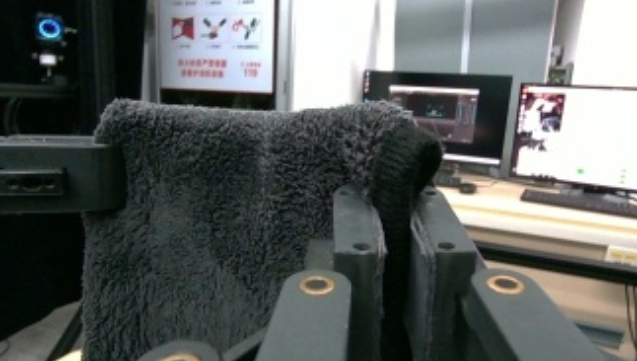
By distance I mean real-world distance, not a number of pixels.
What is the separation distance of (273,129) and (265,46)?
59.16 inches

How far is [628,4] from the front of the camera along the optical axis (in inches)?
122.85

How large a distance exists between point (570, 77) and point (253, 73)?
2930 millimetres

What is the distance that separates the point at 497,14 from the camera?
176.3 cm

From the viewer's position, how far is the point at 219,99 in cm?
167.5

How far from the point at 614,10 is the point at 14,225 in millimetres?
4011

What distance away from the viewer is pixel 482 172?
180.1 cm

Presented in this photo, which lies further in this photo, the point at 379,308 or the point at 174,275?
the point at 174,275

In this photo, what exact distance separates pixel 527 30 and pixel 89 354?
193.5 centimetres

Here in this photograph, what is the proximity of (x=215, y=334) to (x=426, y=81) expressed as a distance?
1.75 metres

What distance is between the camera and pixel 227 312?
15.1 centimetres

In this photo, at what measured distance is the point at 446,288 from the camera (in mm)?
76

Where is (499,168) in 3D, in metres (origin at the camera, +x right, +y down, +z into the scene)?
(0.732, -0.048, 1.682)

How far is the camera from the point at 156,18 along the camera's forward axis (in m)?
1.71

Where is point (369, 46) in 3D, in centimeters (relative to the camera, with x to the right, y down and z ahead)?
(23.8, -61.5, 196.9)

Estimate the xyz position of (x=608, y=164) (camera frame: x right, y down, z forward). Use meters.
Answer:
(1.021, -0.056, 1.439)

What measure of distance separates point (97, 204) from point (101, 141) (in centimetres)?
2.3

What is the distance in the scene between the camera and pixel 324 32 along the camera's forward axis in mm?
1656

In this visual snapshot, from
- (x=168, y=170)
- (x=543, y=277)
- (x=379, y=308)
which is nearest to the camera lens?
(x=379, y=308)

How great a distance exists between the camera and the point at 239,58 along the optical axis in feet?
5.27

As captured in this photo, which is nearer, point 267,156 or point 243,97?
point 267,156

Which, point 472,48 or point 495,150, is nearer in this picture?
point 495,150

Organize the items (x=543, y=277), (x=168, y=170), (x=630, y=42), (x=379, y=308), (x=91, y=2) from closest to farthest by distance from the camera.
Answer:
(x=379, y=308) < (x=168, y=170) < (x=543, y=277) < (x=91, y=2) < (x=630, y=42)
